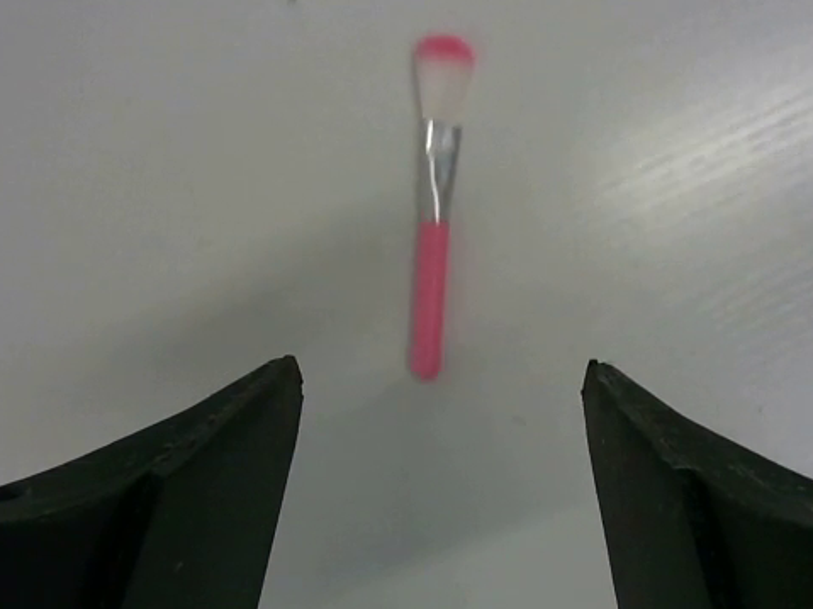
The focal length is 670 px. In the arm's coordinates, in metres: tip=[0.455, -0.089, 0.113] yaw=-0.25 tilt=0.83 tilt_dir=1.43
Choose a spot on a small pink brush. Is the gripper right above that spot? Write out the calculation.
Small pink brush: pixel (443, 56)
Spot straight below the gripper: (485, 327)
Gap right in the image ≈ -0.013 m
Gap up in the image ≈ 0.097 m
Image right, in the arm's axes = (cos(yaw), sin(yaw)) = (cos(-0.25), sin(-0.25)) = (0.969, -0.247)
Image up, in the arm's axes = (-sin(yaw), cos(yaw)) = (0.247, 0.969)
Move = gap right × image right + gap up × image up = -0.013 × (0.969, -0.247) + 0.097 × (0.247, 0.969) = (0.011, 0.097) m
Target = tip + move = (0.455, -0.089) + (0.011, 0.097) = (0.466, 0.008) m
Distance to move = √(0.011² + 0.097²) = 0.098 m
Lined up (within 0.02 m)? 0.098 ≥ 0.02, so no
